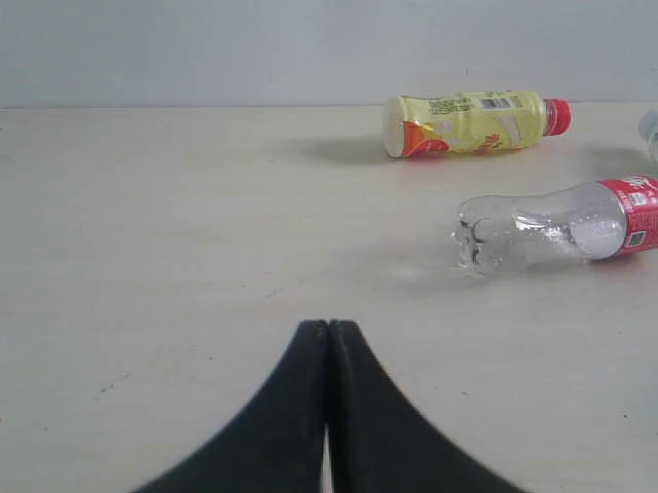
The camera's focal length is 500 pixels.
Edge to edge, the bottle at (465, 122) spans 6.1 centimetres.
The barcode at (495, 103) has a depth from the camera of 52.4 centimetres.
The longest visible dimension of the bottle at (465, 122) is 20.0 centimetres.
